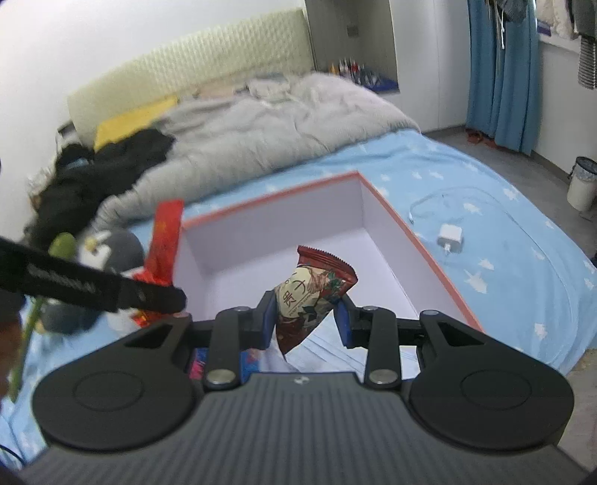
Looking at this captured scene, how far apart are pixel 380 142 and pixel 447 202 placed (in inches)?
12.72

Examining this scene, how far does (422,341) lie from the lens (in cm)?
8.0

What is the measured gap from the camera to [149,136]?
2.893 feet

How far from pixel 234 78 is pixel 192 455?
1973 mm

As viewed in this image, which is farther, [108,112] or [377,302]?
[108,112]

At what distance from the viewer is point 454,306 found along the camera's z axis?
23.2 centimetres

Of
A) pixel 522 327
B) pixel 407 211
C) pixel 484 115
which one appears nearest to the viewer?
pixel 522 327

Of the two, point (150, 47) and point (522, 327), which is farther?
point (150, 47)

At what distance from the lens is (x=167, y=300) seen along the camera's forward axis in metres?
0.144

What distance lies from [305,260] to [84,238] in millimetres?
771

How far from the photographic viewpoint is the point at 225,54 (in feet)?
4.999

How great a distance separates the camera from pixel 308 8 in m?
1.469

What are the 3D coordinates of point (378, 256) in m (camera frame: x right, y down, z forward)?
(0.123, 0.042, 0.437)

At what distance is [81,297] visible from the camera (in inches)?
3.55

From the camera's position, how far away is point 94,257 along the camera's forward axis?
428mm

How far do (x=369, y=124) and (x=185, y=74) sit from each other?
4.683 ft

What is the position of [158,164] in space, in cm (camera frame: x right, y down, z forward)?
(-45.4, -20.9, 77.1)

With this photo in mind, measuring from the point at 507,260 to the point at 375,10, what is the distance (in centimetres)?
178.9

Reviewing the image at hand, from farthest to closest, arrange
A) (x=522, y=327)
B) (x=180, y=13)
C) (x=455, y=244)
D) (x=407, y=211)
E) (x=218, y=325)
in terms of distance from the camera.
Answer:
(x=180, y=13), (x=407, y=211), (x=455, y=244), (x=522, y=327), (x=218, y=325)

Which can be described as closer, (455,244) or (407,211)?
(455,244)

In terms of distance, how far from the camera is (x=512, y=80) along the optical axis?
50.58 inches

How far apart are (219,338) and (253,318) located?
25mm

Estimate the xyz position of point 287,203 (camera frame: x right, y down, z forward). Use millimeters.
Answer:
(-25, -44, 444)
